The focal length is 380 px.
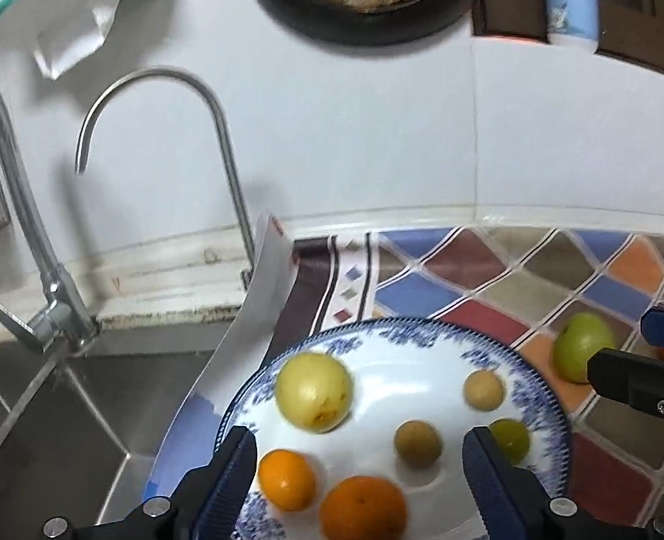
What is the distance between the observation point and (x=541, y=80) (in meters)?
0.314

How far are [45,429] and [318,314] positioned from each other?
350 millimetres

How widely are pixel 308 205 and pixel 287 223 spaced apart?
3.2 centimetres

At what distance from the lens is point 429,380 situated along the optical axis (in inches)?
9.76

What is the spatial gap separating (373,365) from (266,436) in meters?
0.094

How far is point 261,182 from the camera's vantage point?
405 mm

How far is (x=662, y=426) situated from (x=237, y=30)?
50.1 cm

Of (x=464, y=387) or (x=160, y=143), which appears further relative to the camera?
(x=160, y=143)

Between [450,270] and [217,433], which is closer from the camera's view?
[217,433]

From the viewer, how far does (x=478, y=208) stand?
0.391 meters

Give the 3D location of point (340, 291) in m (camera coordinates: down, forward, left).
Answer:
(0.021, 0.378, -0.008)

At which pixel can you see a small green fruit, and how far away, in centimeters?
[511,439], 17.2 centimeters

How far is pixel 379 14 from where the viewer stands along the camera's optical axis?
283 millimetres

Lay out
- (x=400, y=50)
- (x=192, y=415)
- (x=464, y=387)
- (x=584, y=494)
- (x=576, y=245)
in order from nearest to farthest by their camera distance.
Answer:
(x=584, y=494), (x=464, y=387), (x=192, y=415), (x=400, y=50), (x=576, y=245)

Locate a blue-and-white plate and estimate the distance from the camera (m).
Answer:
[538, 402], 0.202 m

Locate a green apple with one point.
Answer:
[581, 344]

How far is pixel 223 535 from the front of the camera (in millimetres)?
72

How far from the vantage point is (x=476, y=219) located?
0.396m

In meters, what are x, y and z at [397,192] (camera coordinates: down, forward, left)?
(-0.084, 0.396, -0.068)

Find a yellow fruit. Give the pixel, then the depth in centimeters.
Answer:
(313, 389), 20.6 centimeters

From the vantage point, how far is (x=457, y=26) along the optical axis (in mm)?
303
